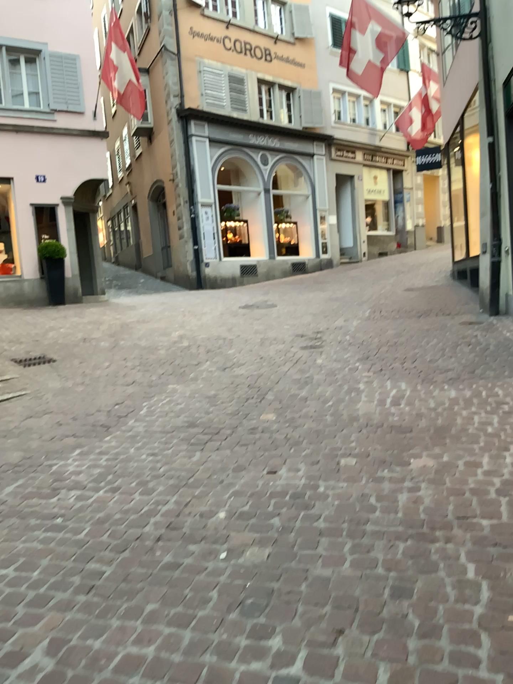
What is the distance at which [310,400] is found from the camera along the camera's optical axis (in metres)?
4.57

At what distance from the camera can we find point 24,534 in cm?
276

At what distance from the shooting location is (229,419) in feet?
14.0

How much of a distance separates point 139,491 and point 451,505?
162cm

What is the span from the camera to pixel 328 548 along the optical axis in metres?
2.38

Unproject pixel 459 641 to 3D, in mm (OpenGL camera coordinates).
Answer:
(637, -957, -1778)

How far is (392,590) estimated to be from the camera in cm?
205

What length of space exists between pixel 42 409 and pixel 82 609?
2.98m

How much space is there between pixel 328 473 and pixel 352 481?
17 centimetres

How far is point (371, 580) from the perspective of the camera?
2.12 meters

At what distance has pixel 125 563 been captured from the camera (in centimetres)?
242

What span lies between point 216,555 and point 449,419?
2063 mm

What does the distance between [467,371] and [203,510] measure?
10.1ft

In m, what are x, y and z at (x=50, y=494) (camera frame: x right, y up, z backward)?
(-1.14, -0.89, -3.18)

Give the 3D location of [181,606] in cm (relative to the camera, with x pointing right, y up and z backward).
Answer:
(-27, -100, -210)

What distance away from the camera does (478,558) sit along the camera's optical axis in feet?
7.19

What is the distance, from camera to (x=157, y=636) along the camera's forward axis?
1.95 metres
